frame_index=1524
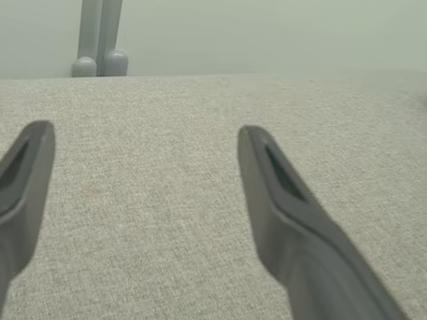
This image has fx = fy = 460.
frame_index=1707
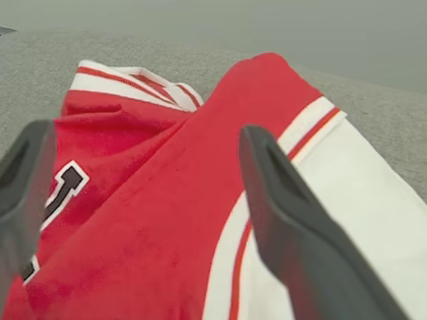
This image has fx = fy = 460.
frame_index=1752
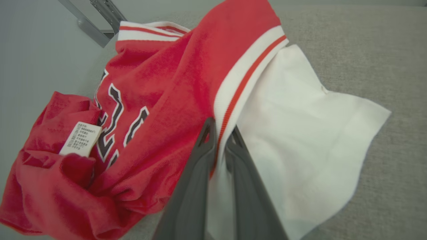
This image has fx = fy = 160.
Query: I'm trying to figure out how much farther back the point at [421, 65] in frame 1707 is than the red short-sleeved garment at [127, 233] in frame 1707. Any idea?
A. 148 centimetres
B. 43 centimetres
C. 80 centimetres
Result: B
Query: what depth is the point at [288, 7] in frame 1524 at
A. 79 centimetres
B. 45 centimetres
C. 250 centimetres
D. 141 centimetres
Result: A
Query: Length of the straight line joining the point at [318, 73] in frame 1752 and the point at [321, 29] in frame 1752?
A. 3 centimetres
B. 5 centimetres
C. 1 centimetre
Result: B
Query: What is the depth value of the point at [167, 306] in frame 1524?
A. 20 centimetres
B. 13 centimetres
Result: A
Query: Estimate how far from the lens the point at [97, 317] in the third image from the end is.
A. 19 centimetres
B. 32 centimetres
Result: A
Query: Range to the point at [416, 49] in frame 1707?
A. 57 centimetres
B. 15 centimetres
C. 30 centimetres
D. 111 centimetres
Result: A
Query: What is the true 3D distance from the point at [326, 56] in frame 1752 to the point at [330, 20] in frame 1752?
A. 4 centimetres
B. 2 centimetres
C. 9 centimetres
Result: A
